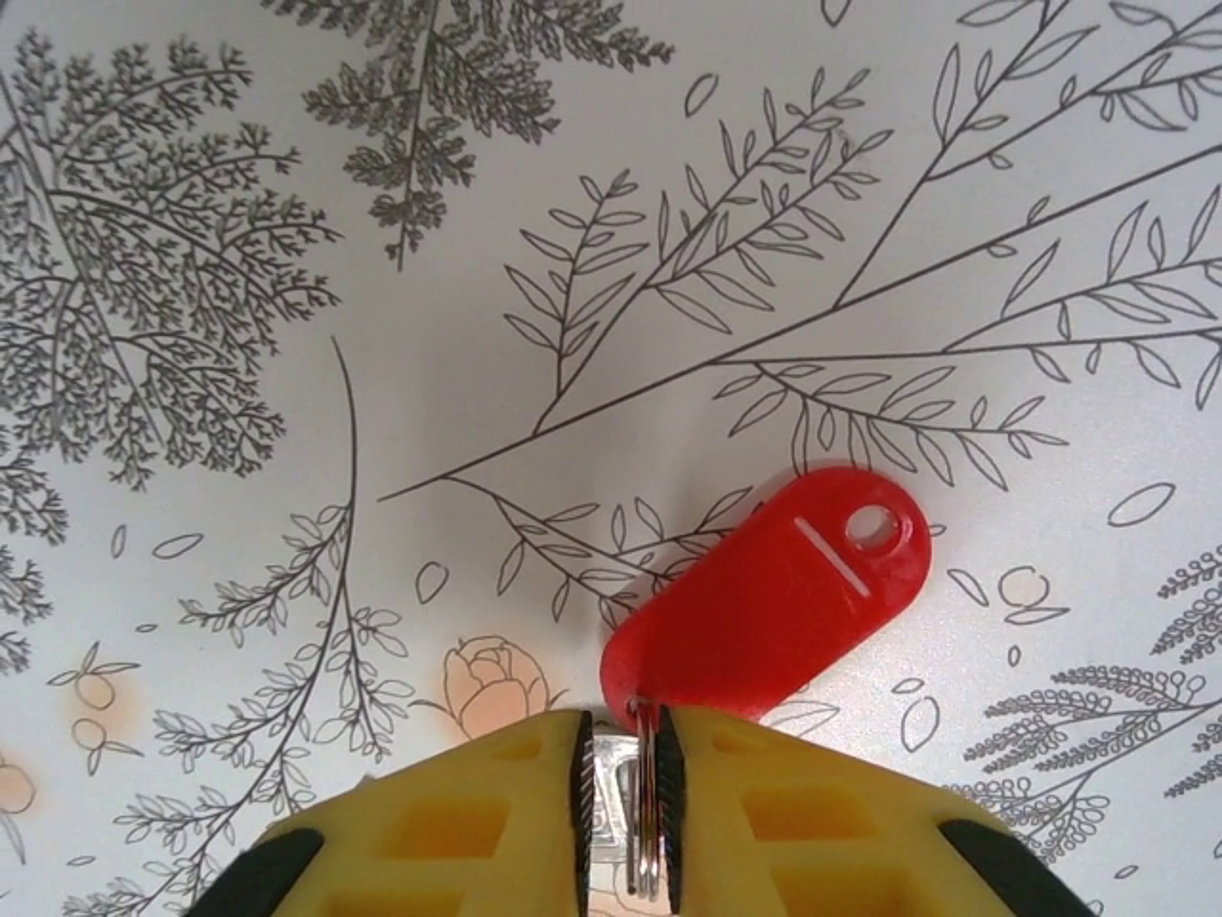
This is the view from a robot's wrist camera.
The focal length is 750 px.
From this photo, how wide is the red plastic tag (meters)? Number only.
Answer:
0.022
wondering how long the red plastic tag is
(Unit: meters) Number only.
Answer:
0.050
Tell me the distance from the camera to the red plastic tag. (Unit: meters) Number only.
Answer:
0.096
